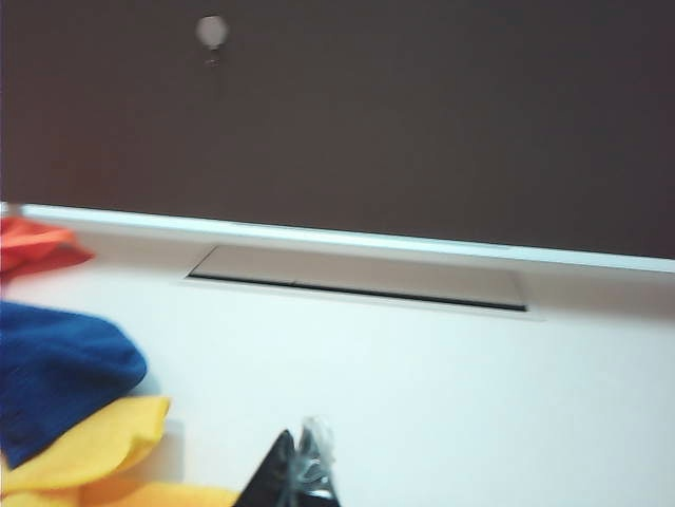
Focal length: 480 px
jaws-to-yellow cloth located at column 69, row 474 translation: Left 137 millimeters, down 149 millimeters and forward 89 millimeters
